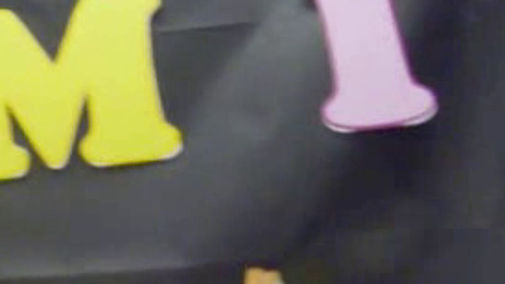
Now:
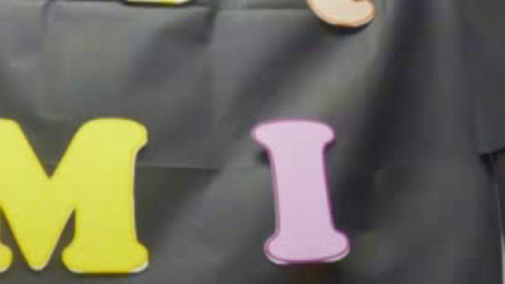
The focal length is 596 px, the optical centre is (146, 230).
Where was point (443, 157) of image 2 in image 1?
out of view
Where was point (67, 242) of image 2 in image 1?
[84, 133]
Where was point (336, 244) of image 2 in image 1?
[417, 102]
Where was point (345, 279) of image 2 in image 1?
[439, 145]
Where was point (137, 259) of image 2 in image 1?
[168, 142]
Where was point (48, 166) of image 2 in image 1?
[51, 51]
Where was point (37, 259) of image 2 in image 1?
[56, 156]
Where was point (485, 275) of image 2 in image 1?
out of view
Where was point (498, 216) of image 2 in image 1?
out of view
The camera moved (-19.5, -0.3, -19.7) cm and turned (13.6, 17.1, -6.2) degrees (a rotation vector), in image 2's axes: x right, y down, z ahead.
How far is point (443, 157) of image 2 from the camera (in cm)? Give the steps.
Same point in image 1: out of view, so can't triangulate
Depth ≈ 108.2 cm
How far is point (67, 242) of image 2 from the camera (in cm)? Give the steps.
Same point in image 1: (84, 133)
Lens distortion: too large to triangulate
Depth ≈ 100.5 cm
